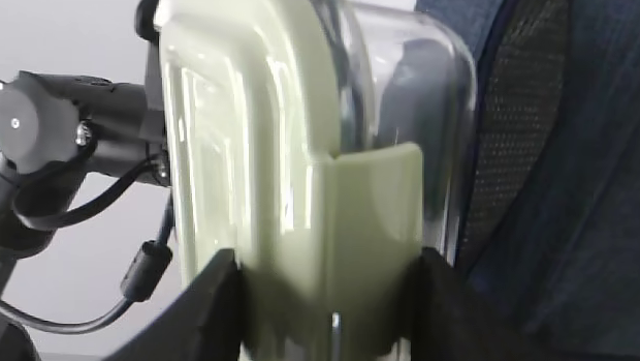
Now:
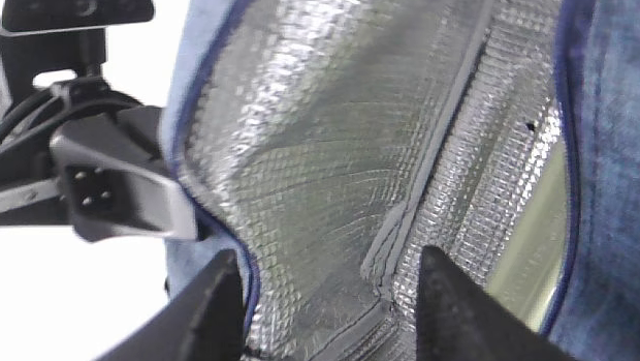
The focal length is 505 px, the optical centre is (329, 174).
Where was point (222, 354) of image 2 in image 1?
on the gripper
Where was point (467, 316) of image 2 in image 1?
on the gripper
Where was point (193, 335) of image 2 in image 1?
on the gripper
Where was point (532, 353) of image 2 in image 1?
on the gripper
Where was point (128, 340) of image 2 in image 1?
on the gripper
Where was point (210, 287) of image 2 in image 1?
on the gripper
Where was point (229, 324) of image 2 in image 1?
on the gripper
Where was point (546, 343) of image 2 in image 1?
on the gripper
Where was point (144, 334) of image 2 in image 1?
on the gripper
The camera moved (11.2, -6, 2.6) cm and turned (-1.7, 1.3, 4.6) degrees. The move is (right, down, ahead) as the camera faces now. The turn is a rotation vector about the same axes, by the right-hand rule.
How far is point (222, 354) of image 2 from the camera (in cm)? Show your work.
Same point in image 1: it moves with the camera, so can't triangulate
Estimated depth ≈ 10.0 cm
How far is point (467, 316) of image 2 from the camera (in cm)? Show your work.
Same point in image 1: it moves with the camera, so can't triangulate
Estimated depth ≈ 8.6 cm
